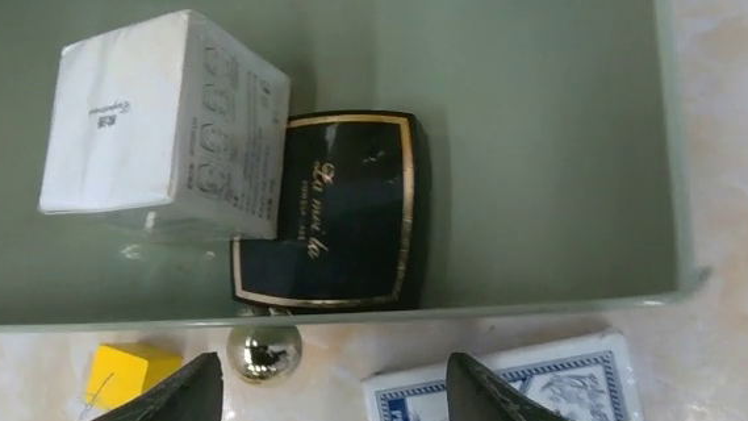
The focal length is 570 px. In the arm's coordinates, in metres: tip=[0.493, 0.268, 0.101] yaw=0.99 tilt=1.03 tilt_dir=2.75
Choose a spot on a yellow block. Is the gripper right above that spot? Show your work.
Yellow block: pixel (134, 367)
Where the gripper would land: (395, 365)
Error right in the picture ≈ -0.098 m
Error up in the picture ≈ -0.001 m
Picture right, in the arm's axes = (cos(yaw), sin(yaw)) = (cos(0.99), sin(0.99)) = (0.549, 0.836)
Picture up, in the arm's axes = (-sin(yaw), cos(yaw)) = (-0.836, 0.549)
Move = error right · picture right + error up · picture up = -0.098 · (0.549, 0.836) + (-0.001) · (-0.836, 0.549) = (-0.053, -0.082) m
Goal = tip + move = (0.493, 0.268) + (-0.053, -0.082) = (0.440, 0.186) m
Distance to move = √((-0.053)² + (-0.082)²) = 0.098 m
Lined up (within 0.02 m)? 0.098 ≥ 0.02, so no
